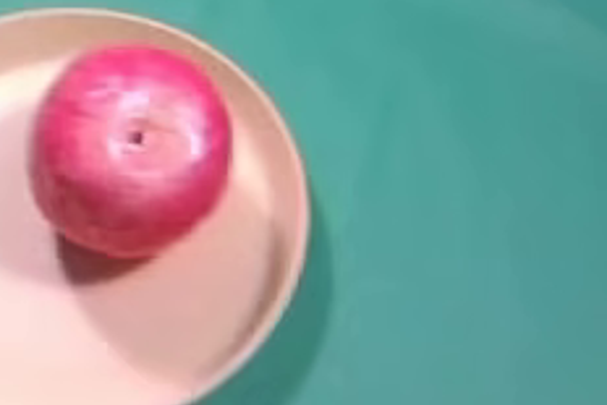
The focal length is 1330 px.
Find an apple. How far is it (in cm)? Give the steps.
Location: (134, 139)
Opposite edges: (130, 45), (130, 257)
Size in the image = 257 - 45 = 212 px
Real size ≈ 7.4 cm
Distance from the camera = focal length · real size / size in the image = 1330 · 7.4 / 212 = 46.4 cm
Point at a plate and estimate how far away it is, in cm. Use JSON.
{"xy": [22, 335], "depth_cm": 48.3}
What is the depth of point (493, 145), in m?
0.526
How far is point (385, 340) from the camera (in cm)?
48.5
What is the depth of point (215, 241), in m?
0.500
